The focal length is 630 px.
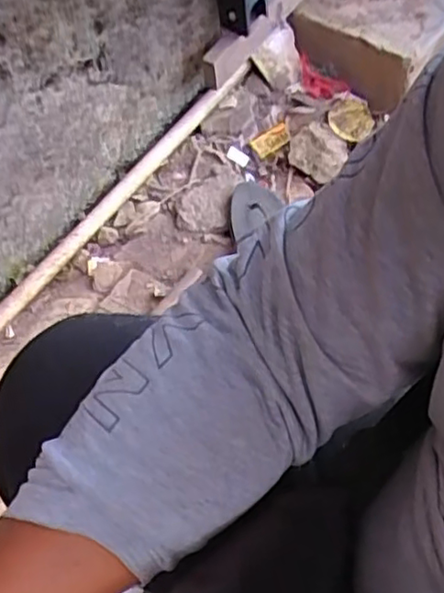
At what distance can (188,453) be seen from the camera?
0.314 meters

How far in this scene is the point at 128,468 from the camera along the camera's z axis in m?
0.309

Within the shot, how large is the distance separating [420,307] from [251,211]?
75.0 cm

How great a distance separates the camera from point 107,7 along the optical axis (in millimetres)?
950

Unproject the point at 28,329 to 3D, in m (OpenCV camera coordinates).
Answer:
(-0.277, 0.053, 0.933)

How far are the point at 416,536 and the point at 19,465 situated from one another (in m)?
0.264

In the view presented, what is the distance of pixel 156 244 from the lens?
1009mm

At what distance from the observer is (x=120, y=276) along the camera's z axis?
98.3cm

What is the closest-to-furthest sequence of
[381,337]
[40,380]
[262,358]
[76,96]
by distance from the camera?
[381,337]
[262,358]
[40,380]
[76,96]

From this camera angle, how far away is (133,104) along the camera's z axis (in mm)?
1050

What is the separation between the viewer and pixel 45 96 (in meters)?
0.884

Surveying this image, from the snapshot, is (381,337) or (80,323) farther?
(80,323)

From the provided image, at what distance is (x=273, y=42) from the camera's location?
121.0 centimetres

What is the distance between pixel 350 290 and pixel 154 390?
0.110m

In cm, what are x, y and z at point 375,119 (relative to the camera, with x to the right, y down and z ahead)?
(27.1, -29.8, 118.2)

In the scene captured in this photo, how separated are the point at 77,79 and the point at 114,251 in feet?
0.759

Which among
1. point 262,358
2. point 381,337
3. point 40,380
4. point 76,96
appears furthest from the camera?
point 76,96

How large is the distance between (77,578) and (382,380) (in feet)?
0.612

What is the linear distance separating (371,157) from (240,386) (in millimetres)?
124

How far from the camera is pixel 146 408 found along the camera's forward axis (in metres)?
0.319

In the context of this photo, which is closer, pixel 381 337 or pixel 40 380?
pixel 381 337

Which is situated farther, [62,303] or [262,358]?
[62,303]

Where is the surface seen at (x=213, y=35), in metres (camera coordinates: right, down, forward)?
(-0.012, -0.418, 1.165)
